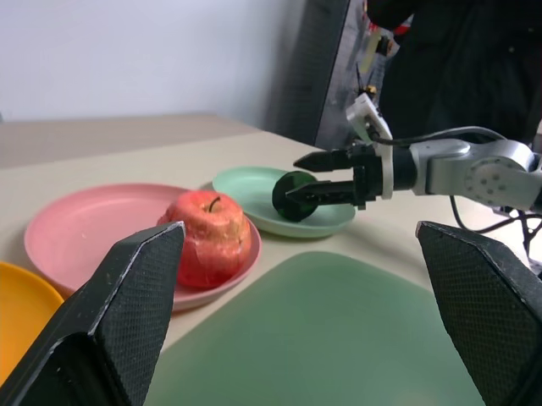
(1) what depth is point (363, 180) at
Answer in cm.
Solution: 36.2 centimeters, roughly.
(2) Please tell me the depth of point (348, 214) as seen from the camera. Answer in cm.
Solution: Depth: 43.2 centimeters.
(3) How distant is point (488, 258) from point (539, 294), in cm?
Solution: Around 1.1 centimeters, point to point.
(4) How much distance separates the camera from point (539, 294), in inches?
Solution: Somewhere near 2.4 inches.
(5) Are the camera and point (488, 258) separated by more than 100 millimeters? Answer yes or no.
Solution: No.
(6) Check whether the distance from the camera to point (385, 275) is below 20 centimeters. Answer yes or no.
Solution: No.
